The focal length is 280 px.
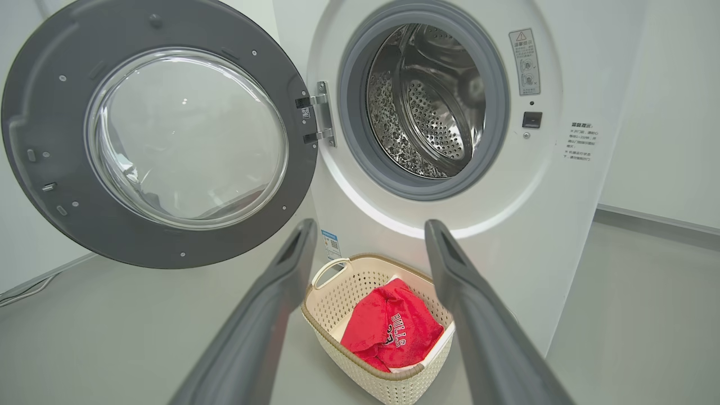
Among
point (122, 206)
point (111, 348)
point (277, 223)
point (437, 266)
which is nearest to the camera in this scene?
point (437, 266)

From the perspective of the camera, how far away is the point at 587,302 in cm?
65.1

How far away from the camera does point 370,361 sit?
1.686 ft

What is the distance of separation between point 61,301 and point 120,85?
3.038ft

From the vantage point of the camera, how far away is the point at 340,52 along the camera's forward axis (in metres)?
0.509

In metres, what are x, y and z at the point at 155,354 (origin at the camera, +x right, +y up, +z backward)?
(-0.480, -0.315, -0.653)

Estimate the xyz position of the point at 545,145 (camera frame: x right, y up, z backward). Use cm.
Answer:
(24.8, 10.1, -35.5)

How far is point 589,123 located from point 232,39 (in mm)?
516

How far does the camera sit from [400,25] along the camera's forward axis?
41.9 cm

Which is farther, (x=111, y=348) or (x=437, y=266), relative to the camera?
(x=111, y=348)

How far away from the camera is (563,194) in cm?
35.8

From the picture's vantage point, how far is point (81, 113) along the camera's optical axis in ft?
1.179

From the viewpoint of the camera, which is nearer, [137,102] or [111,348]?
[137,102]

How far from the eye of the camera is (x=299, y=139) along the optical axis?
563 mm

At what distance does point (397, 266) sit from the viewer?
62.8cm

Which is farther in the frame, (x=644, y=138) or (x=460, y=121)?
(x=644, y=138)

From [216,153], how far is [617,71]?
545 mm

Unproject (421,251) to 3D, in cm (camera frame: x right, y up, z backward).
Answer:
(13.3, -5.9, -57.1)

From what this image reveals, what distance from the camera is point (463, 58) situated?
16.28 inches

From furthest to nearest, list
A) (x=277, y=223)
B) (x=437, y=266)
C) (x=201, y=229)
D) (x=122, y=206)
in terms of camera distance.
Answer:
(x=277, y=223)
(x=201, y=229)
(x=122, y=206)
(x=437, y=266)

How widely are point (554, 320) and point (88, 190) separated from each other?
0.750 m

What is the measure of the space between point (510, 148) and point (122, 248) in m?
0.610

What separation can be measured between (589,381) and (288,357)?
1.990 feet
